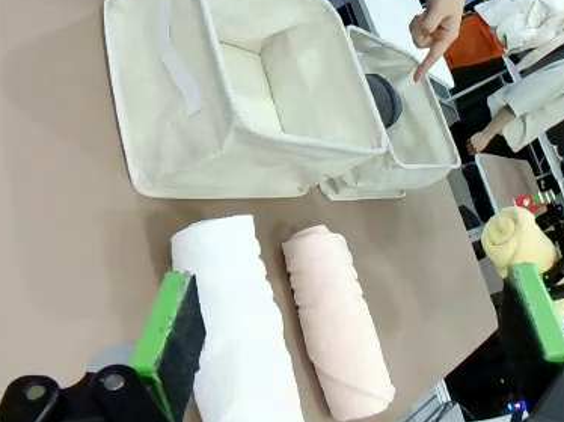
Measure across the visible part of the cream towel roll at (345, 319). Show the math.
Physical span ≈ 7.4 cm
Edge pixels: (303, 333), (369, 312)
Apparent span = √((369 - 303)² + (333 - 312)²) = 69 px
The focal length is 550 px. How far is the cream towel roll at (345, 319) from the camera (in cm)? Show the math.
Depth = focal length × physical span / apparent span = 550 × 7.4 / 69 = 59.0 cm
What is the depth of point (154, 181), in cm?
46.3
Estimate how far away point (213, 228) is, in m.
0.438
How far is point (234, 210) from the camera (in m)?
0.570
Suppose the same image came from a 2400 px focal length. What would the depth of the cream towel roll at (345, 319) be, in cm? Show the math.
Depth = focal length × physical span / apparent span = 2400 × 7.4 / 69 = 257.4 cm
